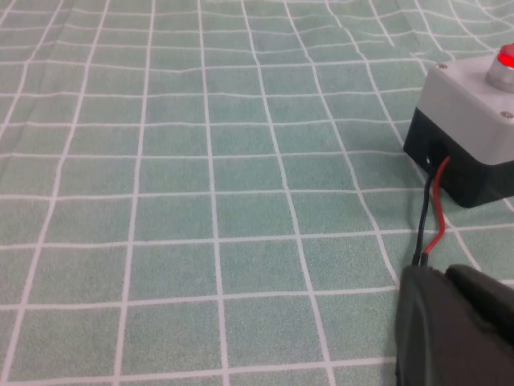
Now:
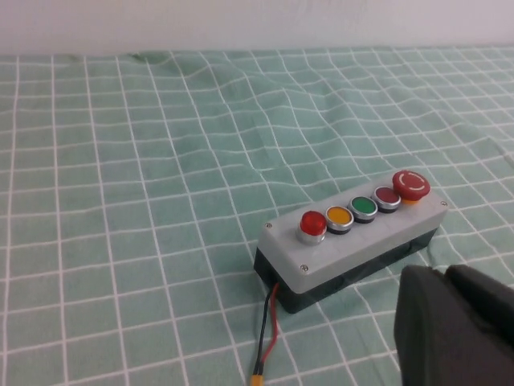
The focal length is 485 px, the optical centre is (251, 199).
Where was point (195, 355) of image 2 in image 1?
[318, 236]
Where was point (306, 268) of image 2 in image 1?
[509, 116]
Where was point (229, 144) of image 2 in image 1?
[365, 27]
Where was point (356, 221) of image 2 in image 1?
out of view
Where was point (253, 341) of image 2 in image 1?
[407, 231]
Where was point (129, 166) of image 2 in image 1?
[238, 37]
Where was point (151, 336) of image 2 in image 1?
[255, 206]
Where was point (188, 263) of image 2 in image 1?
[309, 134]
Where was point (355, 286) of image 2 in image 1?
out of view
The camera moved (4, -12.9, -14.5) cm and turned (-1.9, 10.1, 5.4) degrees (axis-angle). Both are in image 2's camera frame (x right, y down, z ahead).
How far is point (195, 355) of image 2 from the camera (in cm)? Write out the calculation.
Same point in image 1: (318, 236)
Lens distortion: small
Corrected for the turn = (318, 236) rotated by (1.9, -10.1, -5.4) degrees = (235, 217)
Disparity in y = 217 − 355 = -138 px
Pixels from centre = 217 − 199 = 18 px
Depth = (focal length × move down − pixels from centre × move ahead) ÷ disparity = (485 × (-12.9) − 18 × (-14.5)) ÷ (-138) = (-6256.5 − (-261)) ÷ (-138) = -5995.5 ÷ (-138) = 43.4 cm
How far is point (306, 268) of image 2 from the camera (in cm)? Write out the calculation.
Same point in image 1: (509, 116)
Lens distortion: small
Corrected for the turn = (509, 116) rotated by (1.9, -10.1, -5.4) degrees = (400, 87)
Disparity in y = 87 − 268 = -181 px
Pixels from centre = 87 − 199 = -112 px
Depth = (focal length × move down − pixels from centre × move ahead) ÷ disparity = (485 × (-12.9) − (-112) × (-14.5)) ÷ (-181) = (-6256.5 − 1624) ÷ (-181) = -7880.5 ÷ (-181) = 43.5 cm
